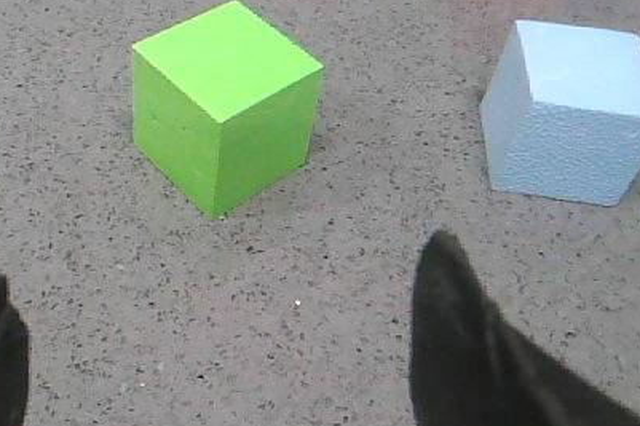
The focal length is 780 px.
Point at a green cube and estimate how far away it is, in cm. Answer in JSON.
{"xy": [227, 90], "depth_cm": 32.0}
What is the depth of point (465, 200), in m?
0.37
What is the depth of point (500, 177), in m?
0.37
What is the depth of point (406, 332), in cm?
32.0
